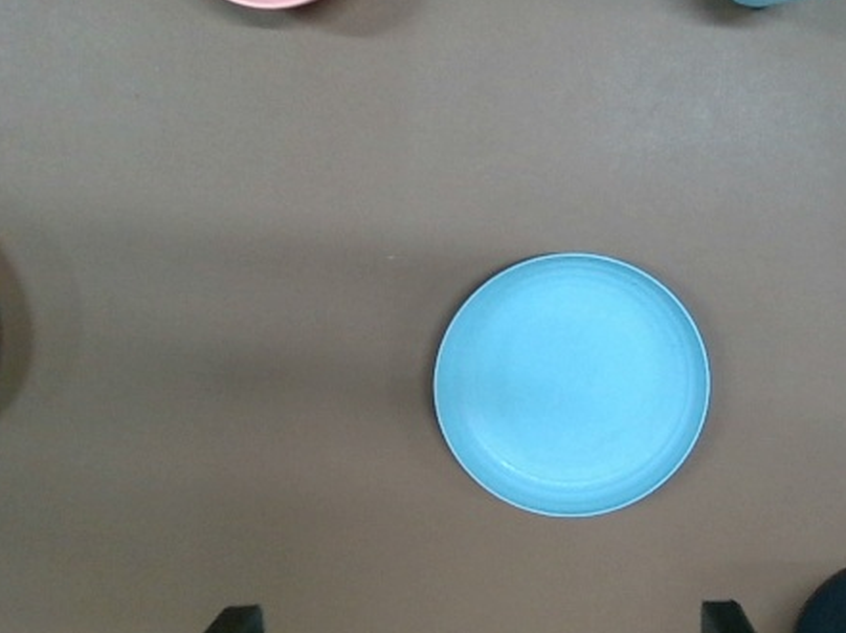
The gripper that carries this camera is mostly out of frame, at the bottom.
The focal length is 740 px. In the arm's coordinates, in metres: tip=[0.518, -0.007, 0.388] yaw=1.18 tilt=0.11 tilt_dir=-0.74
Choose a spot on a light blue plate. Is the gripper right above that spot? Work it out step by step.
Light blue plate: at (571, 360)
Going straight down, the gripper lands at: (534, 309)
Error right in the image ≈ 0.027 m
Error up in the image ≈ -0.039 m
Image right, in the arm's axes = (cos(yaw), sin(yaw)) = (cos(1.18), sin(1.18)) = (0.381, 0.925)
Image up, in the arm's axes = (-sin(yaw), cos(yaw)) = (-0.925, 0.381)
Move = error right × image right + error up × image up = 0.027 × (0.381, 0.925) + (-0.039) × (-0.925, 0.381) = (0.046, 0.010) m
Goal = tip + move = (0.518, -0.007) + (0.046, 0.010) = (0.564, 0.003) m
Distance to move = √(0.046² + 0.010²) = 0.047 m
Lined up (within 0.02 m)? 0.047 ≥ 0.02, so no
